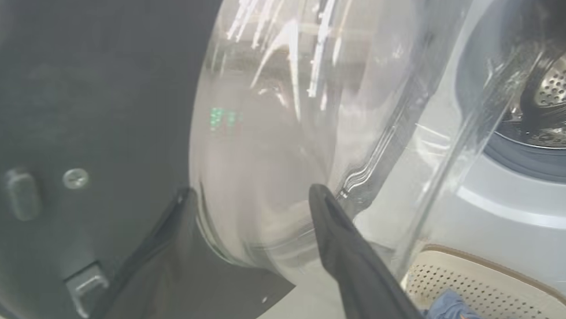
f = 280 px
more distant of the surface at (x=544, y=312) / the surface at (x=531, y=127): The surface at (x=544, y=312).
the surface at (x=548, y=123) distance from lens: 40.8 cm.
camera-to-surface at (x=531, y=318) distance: 50.4 cm.
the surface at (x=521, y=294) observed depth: 50.4 cm.
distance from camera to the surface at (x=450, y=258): 53.5 cm.
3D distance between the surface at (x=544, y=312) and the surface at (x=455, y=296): 13.7 cm.
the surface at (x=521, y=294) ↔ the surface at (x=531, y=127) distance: 29.4 cm.
